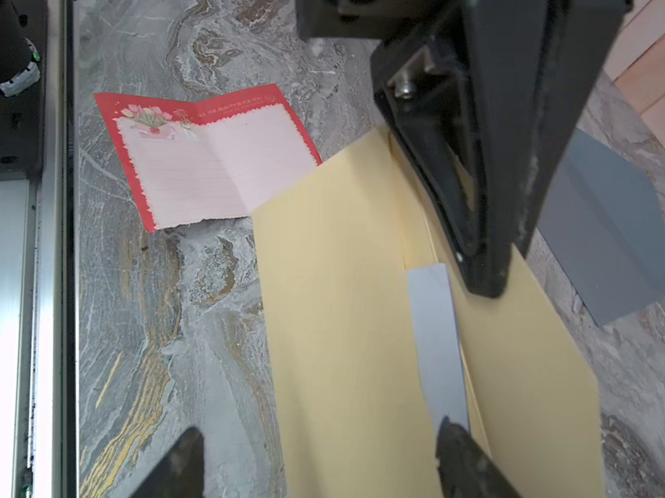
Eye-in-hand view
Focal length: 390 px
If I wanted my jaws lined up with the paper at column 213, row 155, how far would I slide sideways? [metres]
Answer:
0.103 meters left.
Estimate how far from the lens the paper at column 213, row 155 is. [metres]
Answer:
0.339 meters.
